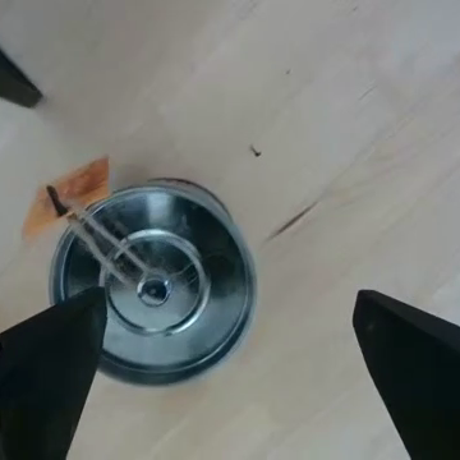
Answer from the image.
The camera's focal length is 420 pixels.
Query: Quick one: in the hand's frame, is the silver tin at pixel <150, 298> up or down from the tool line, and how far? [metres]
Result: 0.022 metres down
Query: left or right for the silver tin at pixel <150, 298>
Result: left
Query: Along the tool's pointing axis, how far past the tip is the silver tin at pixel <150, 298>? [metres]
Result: ~0.045 metres
